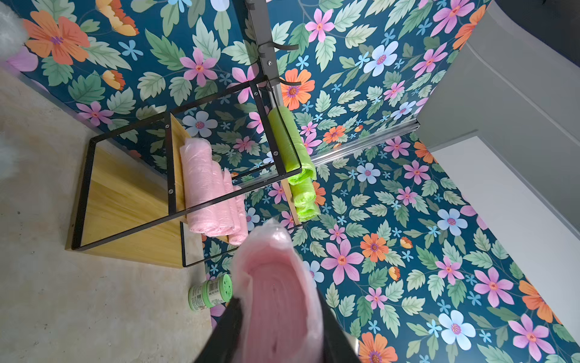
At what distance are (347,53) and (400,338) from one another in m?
0.765

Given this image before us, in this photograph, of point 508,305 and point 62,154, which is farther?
point 508,305

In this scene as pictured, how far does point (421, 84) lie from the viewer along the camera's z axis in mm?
650

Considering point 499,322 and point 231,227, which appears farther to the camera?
point 499,322

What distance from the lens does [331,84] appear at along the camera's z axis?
0.562m

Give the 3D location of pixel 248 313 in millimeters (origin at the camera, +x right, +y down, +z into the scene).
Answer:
(-12, 45, 74)

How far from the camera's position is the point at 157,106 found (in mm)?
471

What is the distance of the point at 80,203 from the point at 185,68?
0.303 m

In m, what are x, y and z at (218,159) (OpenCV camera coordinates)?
(-0.211, -0.074, 0.689)

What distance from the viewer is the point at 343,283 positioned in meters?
0.693

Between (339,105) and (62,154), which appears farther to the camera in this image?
(339,105)

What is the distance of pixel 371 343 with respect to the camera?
617 mm

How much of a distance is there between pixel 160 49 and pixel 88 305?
0.427 m

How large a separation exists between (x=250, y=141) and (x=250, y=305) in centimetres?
62.7

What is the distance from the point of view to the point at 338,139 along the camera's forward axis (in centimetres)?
80.1

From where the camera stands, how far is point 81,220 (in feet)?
1.079

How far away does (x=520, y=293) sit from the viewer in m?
0.586
